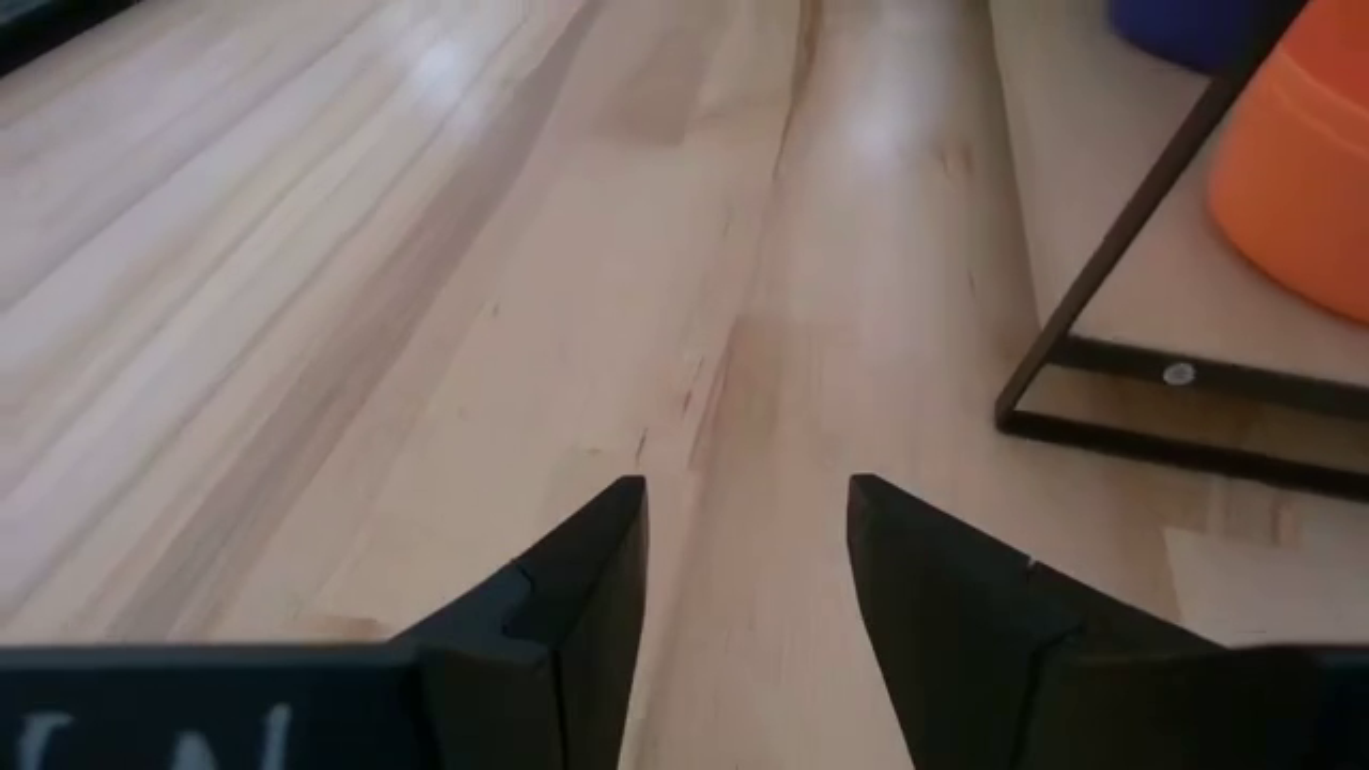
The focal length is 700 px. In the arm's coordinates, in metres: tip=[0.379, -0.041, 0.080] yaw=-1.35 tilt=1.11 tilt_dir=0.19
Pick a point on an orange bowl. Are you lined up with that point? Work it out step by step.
Orange bowl: pixel (1305, 159)
Spot straight below the gripper: (709, 705)
Offset right in the image ≈ 0.154 m
Offset up in the image ≈ 0.112 m
Image right, in the arm's axes = (cos(yaw), sin(yaw)) = (cos(-1.35), sin(-1.35)) = (0.219, -0.976)
Image up, in the arm's axes = (-sin(yaw), cos(yaw)) = (0.976, 0.219)
Move = offset right × image right + offset up × image up = 0.154 × (0.219, -0.976) + 0.112 × (0.976, 0.219) = (0.143, -0.126) m
New position = tip + move = (0.379, -0.041) + (0.143, -0.126) = (0.522, -0.167) m
Distance to move = √(0.143² + (-0.126)²) = 0.191 m
Lined up (within 0.02 m)? 0.191 ≥ 0.02, so no
